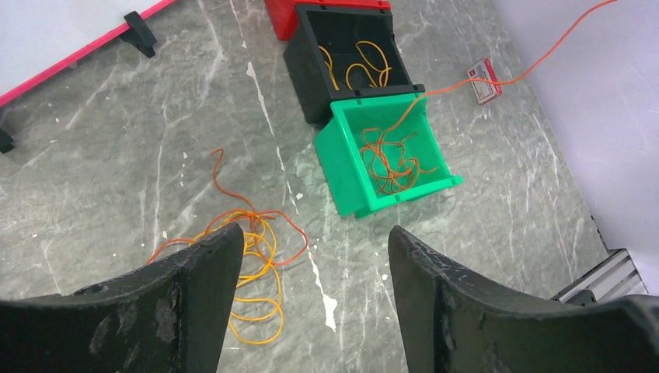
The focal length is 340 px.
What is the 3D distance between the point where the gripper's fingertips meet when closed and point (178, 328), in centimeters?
7.4

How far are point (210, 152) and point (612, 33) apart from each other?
753mm

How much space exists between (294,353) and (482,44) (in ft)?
2.129

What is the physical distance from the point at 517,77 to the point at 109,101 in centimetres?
71.8

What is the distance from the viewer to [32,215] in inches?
10.74

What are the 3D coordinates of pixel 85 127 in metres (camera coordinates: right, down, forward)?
(-0.226, -0.057, 0.309)

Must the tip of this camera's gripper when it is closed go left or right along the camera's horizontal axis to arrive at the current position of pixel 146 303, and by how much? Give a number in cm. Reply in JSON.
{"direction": "left", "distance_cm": 3.2}

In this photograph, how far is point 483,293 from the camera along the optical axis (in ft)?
0.245

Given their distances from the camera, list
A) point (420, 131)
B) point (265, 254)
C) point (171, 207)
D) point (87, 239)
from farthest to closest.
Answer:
1. point (420, 131)
2. point (265, 254)
3. point (171, 207)
4. point (87, 239)

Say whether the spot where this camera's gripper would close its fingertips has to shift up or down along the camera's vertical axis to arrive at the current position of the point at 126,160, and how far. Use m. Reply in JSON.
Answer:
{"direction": "up", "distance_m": 0.044}

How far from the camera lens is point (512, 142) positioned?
0.606 m

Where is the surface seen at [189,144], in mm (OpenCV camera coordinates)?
(-144, -45, 346)

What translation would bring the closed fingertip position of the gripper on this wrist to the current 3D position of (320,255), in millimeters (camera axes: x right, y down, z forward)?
(-3, 57, 227)

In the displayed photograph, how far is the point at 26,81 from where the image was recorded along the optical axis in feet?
0.886

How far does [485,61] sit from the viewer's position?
57.6cm

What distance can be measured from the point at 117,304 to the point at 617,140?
2.778ft

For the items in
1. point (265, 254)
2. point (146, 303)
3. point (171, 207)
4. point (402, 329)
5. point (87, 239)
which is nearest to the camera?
point (146, 303)

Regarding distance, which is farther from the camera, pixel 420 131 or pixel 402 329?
pixel 420 131

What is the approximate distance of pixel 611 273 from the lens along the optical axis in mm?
625

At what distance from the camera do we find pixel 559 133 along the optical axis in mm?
698

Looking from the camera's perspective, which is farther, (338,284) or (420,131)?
(420,131)

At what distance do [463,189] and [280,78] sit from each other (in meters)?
0.314

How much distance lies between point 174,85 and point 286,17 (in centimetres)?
15.5

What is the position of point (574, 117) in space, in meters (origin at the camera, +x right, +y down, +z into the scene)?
(0.519, -0.150, 0.699)

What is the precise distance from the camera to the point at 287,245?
36.2 centimetres

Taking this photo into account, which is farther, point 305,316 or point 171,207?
point 305,316

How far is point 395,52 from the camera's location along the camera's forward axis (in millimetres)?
468
